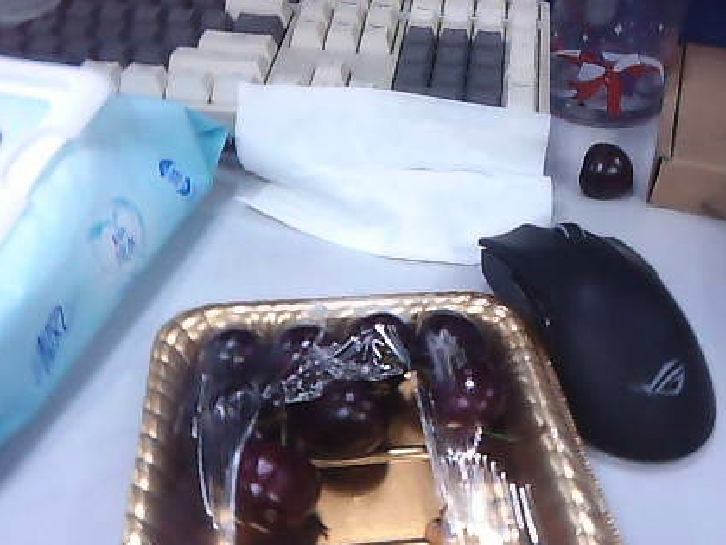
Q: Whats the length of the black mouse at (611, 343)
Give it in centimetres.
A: 11.0 centimetres
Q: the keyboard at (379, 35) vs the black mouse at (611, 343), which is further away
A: the keyboard
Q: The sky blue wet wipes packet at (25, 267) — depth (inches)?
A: 10.5 inches
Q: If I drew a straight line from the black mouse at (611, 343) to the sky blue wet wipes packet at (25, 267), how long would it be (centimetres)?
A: 20.4 centimetres
